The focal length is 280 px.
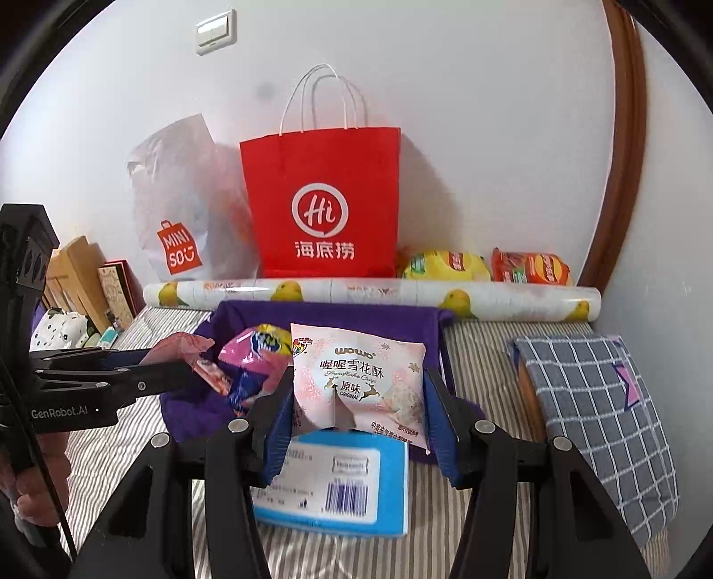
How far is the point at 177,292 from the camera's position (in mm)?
410

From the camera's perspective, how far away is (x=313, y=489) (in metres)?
0.170

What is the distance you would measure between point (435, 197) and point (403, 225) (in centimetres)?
8.1

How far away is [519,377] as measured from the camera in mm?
308

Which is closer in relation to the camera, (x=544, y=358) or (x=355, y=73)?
(x=544, y=358)

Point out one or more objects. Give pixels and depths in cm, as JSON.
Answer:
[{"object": "white packet", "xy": [356, 374], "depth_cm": 10.0}, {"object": "box", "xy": [338, 480], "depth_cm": 17.7}]

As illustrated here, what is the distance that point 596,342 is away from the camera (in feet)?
1.003

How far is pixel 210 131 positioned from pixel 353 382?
1.774 ft

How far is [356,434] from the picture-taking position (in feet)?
0.693

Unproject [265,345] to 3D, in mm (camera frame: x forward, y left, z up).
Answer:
(295, 110, -48)

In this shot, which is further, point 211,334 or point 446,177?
point 446,177

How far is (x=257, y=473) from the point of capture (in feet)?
0.202

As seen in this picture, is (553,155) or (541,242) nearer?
(553,155)

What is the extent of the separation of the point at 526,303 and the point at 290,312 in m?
0.362

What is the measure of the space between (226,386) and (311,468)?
0.156 metres

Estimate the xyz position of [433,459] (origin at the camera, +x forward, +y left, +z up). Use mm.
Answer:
(232, -70, -153)

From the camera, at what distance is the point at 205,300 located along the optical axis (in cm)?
41.1

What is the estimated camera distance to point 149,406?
0.273 metres
